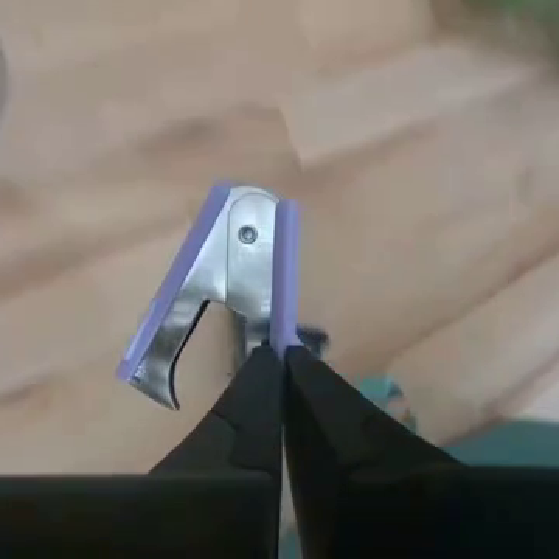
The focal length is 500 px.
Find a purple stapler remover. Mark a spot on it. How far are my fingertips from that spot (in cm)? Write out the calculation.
Where the fingertips would meet: pixel (281, 369), depth ~ 10.9 cm
Purple stapler remover: pixel (221, 269), depth ~ 11.5 cm
Forward = object depth - fingertip depth = 11.5 - 10.9 = 0.6 cm
Right of the fingertips ~ -1.3 cm
Down from the fingertips ~ -2.2 cm
Total distance = sqrt(forward**2 + right**2 + down**2) = sqrt(0.6**2 + (-1.3)**2 + (-2.2)**2) = 2.6 cm
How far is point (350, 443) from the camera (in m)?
0.07
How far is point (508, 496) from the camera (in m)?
0.04
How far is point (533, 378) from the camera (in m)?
0.39
